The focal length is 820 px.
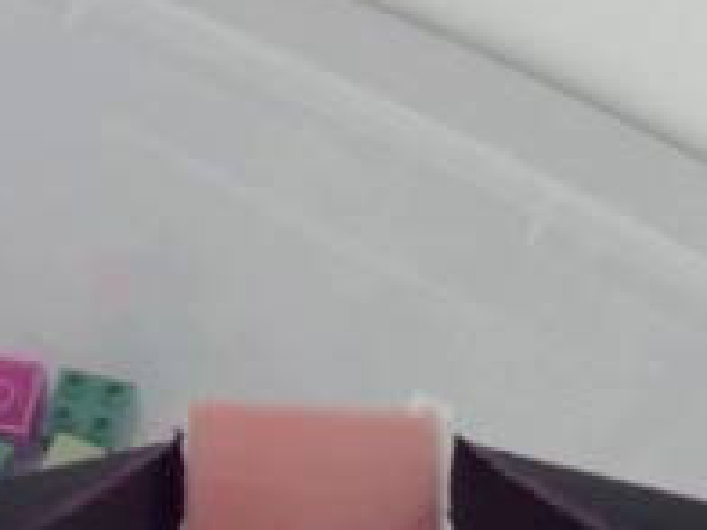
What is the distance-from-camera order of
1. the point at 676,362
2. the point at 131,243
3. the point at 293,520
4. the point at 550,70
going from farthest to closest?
the point at 550,70 > the point at 131,243 > the point at 676,362 > the point at 293,520

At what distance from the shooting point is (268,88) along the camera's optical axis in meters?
0.208

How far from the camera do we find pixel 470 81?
0.505 m

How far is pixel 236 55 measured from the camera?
208 millimetres

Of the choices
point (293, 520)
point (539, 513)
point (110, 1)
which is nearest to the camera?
point (539, 513)

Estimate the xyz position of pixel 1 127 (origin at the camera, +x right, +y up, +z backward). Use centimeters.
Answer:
(-12.0, 4.7, -26.0)

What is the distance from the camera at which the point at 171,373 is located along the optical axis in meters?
0.307

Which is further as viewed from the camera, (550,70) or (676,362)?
(550,70)

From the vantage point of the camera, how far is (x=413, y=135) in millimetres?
198

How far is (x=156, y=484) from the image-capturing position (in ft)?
0.360

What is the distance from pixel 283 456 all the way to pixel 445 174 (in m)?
0.098

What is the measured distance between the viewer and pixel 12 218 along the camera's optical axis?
0.288 metres

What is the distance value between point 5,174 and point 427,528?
218 millimetres

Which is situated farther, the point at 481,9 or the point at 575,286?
the point at 481,9

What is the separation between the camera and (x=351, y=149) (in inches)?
8.12

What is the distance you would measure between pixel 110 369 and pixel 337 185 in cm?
16.0

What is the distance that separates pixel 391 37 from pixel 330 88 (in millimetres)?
338

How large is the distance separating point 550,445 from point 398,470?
12.0 centimetres

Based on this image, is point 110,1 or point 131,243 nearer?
point 110,1

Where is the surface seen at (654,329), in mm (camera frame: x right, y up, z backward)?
(75, -16, -194)

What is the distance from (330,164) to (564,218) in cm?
6.2

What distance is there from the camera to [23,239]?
292mm

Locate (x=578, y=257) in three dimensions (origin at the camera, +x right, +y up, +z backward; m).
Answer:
(0.055, 0.002, -0.195)
